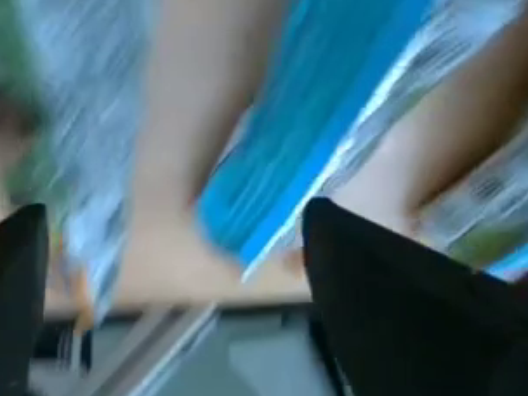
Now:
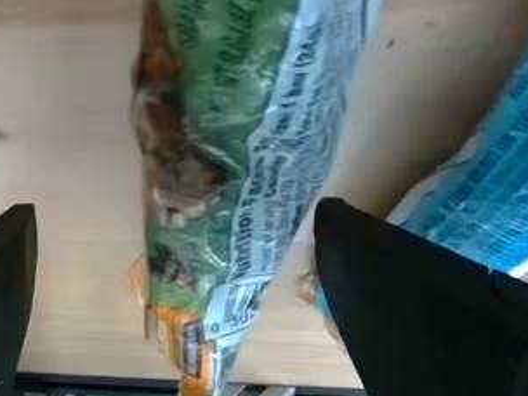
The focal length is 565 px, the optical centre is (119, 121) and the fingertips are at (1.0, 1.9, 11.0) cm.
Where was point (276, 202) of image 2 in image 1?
[103, 131]
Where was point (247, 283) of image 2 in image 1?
[101, 206]
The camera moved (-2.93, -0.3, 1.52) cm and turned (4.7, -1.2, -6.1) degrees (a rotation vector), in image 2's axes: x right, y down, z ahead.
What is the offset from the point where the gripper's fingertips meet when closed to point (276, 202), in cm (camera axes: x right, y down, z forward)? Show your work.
Match in image 1: (103, 131)
Lens distortion: small
Corrected for the turn = (103, 131) rotated by (-4.7, 1.2, 6.1) degrees = (111, 176)
Parallax in x = 111 - 276 = -165 px
Pixels from centre = 111 - 119 = -8 px
Depth = (focal length * move right - pixels from centre * move ahead) / parallax = (565 * (-2.93) - (-8) * 1.52) / (-165) = (-1655.45 - (-12.16)) / (-165) = -1643.29 / (-165) = 10.0 cm
Right of the camera = (x - centre x) * depth / focal length = (276 - 119) * 10.0 / 565 = 2.8 cm
Down from the camera = (y - centre y) * depth / focal length = (202 - 121) * 10.0 / 565 = 1.4 cm
From the fingertips = (right, down, depth) - fingertips = (2.8, 1.4, 10.0) - (1.0, 1.9, 11.0) = (1.8, -0.5, -1.0) cm
Is that point where the fingertips would close? yes
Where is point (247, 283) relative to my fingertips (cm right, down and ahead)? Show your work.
Match in image 1: (101, 206)
Lens distortion: small
Corrected for the turn = (101, 206) rotated by (-4.7, 1.2, 6.1) degrees = (101, 252)
Parallax in x = 101 - 247 = -146 px
Pixels from centre = 101 - 119 = -18 px
Depth = (focal length * move right - pixels from centre * move ahead) / parallax = (565 * (-2.93) - (-18) * 1.52) / (-146) = (-1655.45 - (-27.36)) / (-146) = -1628.09 / (-146) = 11.2 cm
Right of the camera = (x - centre x) * depth / focal length = (247 - 119) * 11.2 / 565 = 2.5 cm
Down from the camera = (y - centre y) * depth / focal length = (283 - 121) * 11.2 / 565 = 3.2 cm
From the fingertips = (right, down, depth) - fingertips = (2.5, 3.2, 11.2) - (1.0, 1.9, 11.0) = (1.5, 1.3, 0.2) cm
Is that point where the fingertips would close? maybe
